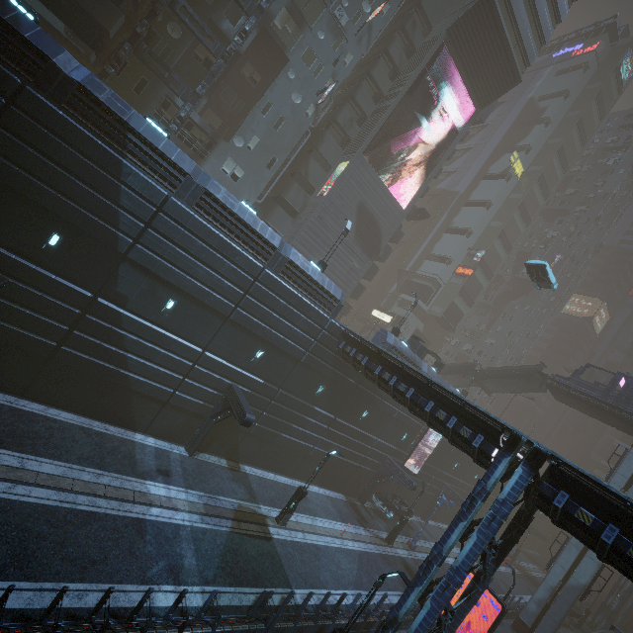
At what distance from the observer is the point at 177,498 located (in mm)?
15633

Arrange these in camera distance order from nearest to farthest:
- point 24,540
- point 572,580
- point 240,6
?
point 24,540, point 240,6, point 572,580

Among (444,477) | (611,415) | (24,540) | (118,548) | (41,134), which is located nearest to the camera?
(24,540)

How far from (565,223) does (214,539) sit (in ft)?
251

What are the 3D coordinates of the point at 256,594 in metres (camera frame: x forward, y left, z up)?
(13.61, 2.57, -11.97)

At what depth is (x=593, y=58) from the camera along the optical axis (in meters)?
55.7

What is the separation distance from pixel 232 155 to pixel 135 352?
1921 cm

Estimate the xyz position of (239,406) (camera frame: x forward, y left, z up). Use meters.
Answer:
(17.77, 4.30, -5.02)

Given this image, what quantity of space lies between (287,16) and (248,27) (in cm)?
451

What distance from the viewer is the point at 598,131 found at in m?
70.4

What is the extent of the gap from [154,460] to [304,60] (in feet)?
108

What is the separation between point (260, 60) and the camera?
29.7m

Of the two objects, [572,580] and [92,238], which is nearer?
[92,238]

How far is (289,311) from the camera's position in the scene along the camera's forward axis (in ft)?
66.1

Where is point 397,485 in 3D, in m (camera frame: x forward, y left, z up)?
(32.03, -8.16, -17.07)

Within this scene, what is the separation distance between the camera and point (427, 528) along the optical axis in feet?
114

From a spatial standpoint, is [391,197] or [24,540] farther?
[391,197]

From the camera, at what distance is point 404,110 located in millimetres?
49781

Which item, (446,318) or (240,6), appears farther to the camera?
(446,318)

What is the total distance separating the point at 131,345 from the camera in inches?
647

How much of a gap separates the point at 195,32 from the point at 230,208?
15338 millimetres

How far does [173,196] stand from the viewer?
15648 millimetres

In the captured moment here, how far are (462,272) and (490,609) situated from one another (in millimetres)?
43731
